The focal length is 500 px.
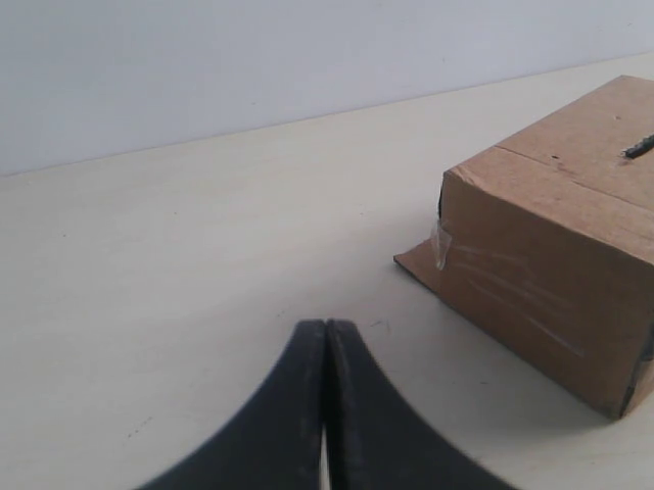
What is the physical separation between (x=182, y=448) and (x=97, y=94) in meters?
0.460

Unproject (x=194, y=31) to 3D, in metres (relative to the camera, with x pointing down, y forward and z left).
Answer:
(-0.219, 0.580, 0.149)

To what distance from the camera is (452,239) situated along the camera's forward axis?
322 mm

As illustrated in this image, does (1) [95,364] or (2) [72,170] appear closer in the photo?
(1) [95,364]

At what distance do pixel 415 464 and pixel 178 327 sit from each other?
342 mm

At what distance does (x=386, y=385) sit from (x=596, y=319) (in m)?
0.211

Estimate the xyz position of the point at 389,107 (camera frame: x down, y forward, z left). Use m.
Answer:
(-0.149, 0.655, -0.084)

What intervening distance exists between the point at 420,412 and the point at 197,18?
19.01 inches

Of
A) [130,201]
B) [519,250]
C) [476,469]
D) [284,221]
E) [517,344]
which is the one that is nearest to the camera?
[476,469]

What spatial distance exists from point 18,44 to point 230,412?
19.19 inches

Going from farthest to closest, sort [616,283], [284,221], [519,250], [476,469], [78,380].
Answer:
[284,221] → [78,380] → [519,250] → [616,283] → [476,469]

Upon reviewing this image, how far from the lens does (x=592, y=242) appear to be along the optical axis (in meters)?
0.241

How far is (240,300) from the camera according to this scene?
39.4 cm

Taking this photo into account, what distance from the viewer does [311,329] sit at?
0.358ft

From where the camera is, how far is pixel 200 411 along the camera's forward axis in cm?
31.6

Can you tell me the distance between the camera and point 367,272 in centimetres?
40.0

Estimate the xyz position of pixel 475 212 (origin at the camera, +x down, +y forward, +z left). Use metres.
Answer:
(-0.006, 0.296, -0.088)

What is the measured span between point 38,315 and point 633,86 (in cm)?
49.1

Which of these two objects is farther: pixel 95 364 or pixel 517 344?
pixel 95 364

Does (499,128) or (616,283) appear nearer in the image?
(616,283)

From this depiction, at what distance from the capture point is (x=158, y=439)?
0.305 meters

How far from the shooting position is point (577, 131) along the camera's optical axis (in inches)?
12.80

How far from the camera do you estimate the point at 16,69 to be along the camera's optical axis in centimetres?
57.5
